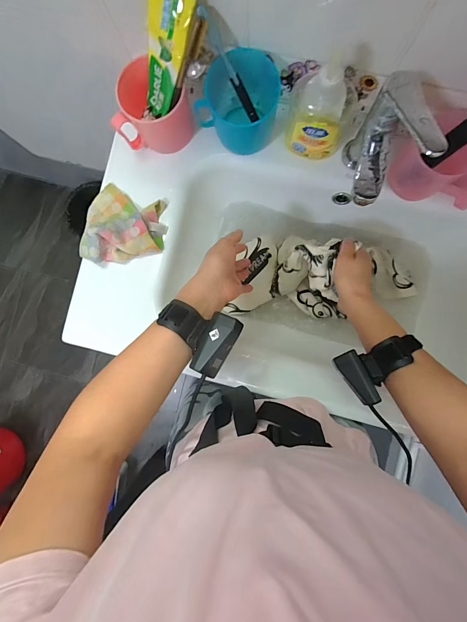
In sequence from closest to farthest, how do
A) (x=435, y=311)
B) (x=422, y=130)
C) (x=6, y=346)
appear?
(x=422, y=130), (x=435, y=311), (x=6, y=346)

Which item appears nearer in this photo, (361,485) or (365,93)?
(361,485)

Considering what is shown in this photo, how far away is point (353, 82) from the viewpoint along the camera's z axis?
443mm

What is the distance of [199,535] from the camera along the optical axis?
0.600 feet

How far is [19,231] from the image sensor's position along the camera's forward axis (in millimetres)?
1417

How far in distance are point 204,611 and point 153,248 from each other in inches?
17.83

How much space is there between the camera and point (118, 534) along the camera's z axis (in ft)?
0.663

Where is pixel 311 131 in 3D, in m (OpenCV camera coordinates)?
(0.109, -0.250, 0.438)

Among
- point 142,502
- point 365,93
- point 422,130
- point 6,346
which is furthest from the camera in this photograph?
point 6,346

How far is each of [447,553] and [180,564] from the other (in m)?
0.152

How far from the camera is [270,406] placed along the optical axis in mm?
442

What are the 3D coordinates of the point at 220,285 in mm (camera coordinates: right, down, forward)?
(-16, -31, 386)

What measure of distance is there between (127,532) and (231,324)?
200 millimetres

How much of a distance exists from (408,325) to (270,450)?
1.402ft

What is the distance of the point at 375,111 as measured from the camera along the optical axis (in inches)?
15.34

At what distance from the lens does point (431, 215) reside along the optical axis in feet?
1.736

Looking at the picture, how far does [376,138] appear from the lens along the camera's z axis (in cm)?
40.8

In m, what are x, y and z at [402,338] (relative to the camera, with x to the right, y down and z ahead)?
(0.197, 0.032, 0.367)

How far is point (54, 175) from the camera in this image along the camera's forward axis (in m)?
1.339

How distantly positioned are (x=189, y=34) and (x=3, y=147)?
4.498 ft

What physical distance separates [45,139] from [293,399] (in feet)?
3.447

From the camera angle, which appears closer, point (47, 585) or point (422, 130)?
point (47, 585)

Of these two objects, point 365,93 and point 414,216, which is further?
point 414,216
